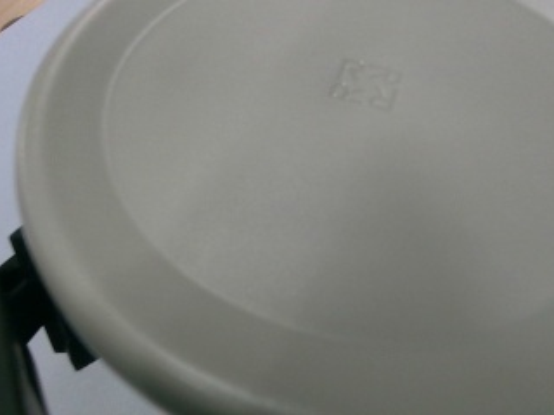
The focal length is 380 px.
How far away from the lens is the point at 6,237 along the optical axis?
0.777ft

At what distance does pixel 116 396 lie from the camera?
188 mm

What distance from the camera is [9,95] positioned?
0.30 metres

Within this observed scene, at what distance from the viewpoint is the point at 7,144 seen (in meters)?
0.27

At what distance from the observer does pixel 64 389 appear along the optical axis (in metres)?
0.19
